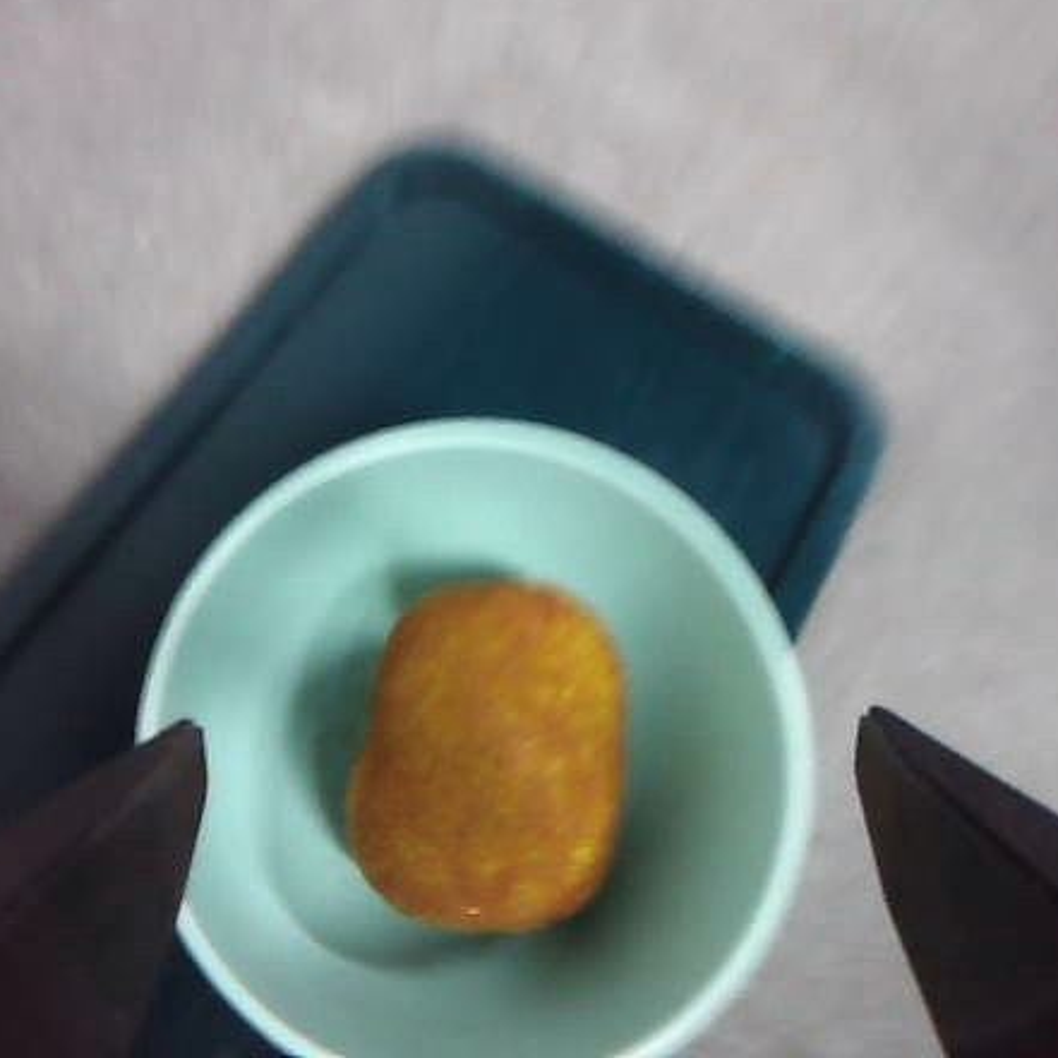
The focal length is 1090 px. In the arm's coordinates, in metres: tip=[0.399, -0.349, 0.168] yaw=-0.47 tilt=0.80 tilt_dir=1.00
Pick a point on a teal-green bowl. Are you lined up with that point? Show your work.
Teal-green bowl: at (708, 629)
Going straight down, the gripper lands at: (496, 844)
Error right in the image ≈ 0.044 m
Error up in the image ≈ 0.044 m
Image right, in the arm's axes = (cos(yaw), sin(yaw)) = (cos(-0.47), sin(-0.47)) = (0.892, -0.453)
Image up, in the arm's axes = (-sin(yaw), cos(yaw)) = (0.453, 0.892)
Move = error right * image right + error up * image up = 0.044 * (0.892, -0.453) + 0.044 * (0.453, 0.892) = (0.059, 0.019) m
Goal = tip + move = (0.399, -0.349) + (0.059, 0.019) = (0.458, -0.330) m
Distance to move = sqrt(0.059^2 + 0.019^2) = 0.062 m
Lined up (within 0.02 m)? 0.062 >= 0.02, so no
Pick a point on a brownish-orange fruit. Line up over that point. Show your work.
Brownish-orange fruit: at (483, 752)
Going straight down, the gripper lands at: (496, 844)
Error right in the image ≈ -0.003 m
Error up in the image ≈ 0.017 m
Image right, in the arm's axes = (cos(yaw), sin(yaw)) = (cos(-0.47), sin(-0.47)) = (0.892, -0.453)
Image up, in the arm's axes = (-sin(yaw), cos(yaw)) = (0.453, 0.892)
Move = error right * image right + error up * image up = -0.003 * (0.892, -0.453) + 0.017 * (0.453, 0.892) = (0.005, 0.017) m
Goal = tip + move = (0.399, -0.349) + (0.005, 0.017) = (0.404, -0.332) m
Distance to move = sqrt(0.005^2 + 0.017^2) = 0.018 m
Already lined up (within 0.02 m)? 0.018 < 0.02, so yes
